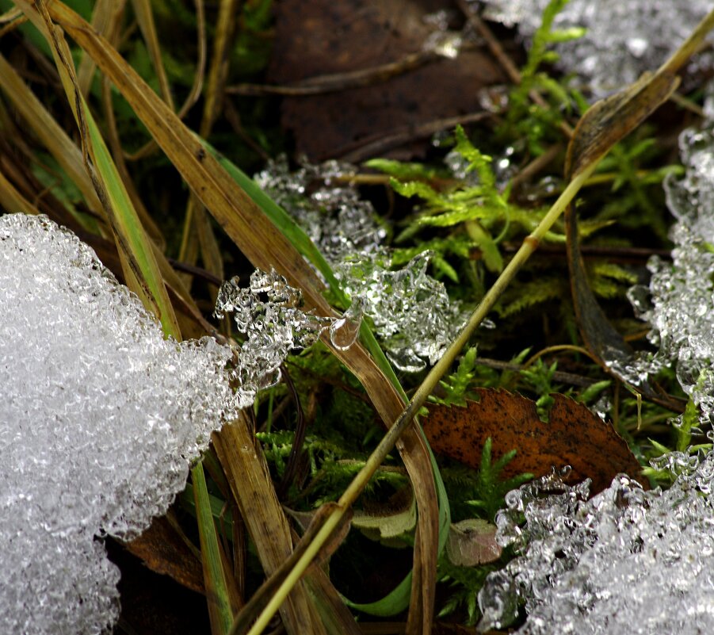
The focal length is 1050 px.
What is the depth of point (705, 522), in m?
0.104
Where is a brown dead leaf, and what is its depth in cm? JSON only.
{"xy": [531, 437], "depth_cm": 11.4}
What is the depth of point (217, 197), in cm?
12.1
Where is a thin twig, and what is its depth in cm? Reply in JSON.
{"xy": [340, 78], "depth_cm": 15.6}
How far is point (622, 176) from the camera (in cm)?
14.8
